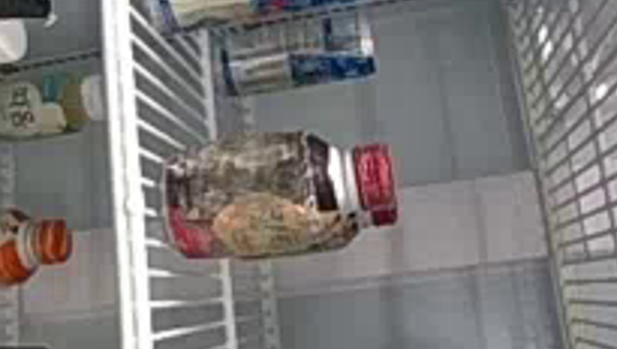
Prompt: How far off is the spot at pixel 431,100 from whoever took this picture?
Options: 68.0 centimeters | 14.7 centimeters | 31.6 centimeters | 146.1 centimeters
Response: 68.0 centimeters

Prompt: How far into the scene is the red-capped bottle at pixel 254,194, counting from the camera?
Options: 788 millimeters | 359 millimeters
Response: 359 millimeters

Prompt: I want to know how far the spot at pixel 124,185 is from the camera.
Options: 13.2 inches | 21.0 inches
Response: 13.2 inches

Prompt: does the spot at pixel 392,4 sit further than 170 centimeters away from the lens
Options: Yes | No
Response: No

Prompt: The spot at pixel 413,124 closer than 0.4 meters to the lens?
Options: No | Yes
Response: No

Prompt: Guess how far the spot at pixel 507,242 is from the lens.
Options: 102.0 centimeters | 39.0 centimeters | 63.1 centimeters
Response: 63.1 centimeters

